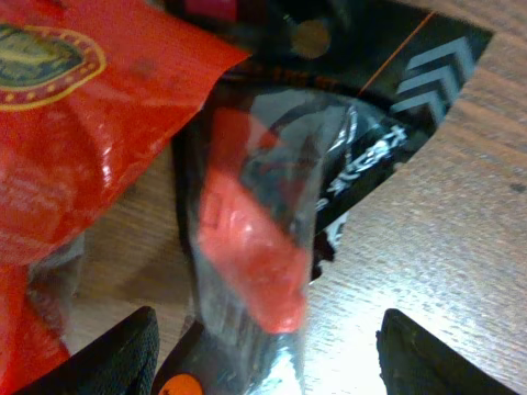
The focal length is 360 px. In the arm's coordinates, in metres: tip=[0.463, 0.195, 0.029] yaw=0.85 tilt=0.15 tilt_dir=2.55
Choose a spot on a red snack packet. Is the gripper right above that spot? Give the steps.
Red snack packet: at (64, 86)
Spot straight below the gripper: (266, 323)
Offset right in the image: about -0.043 m
Offset up in the image: about 0.061 m
Image right, in the arm's axes = (cos(yaw), sin(yaw)) = (cos(0.85), sin(0.85)) = (0.660, 0.751)
Image up, in the arm's axes = (-sin(yaw), cos(yaw)) = (-0.751, 0.660)
Move = offset right * image right + offset up * image up = -0.043 * (0.660, 0.751) + 0.061 * (-0.751, 0.660) = (-0.074, 0.008) m
Goal = tip + move = (0.463, 0.195) + (-0.074, 0.008) = (0.389, 0.203) m
Length of the move = sqrt((-0.074)^2 + 0.008^2) = 0.074 m
Lined up (within 0.02 m)? 0.074 >= 0.02, so no
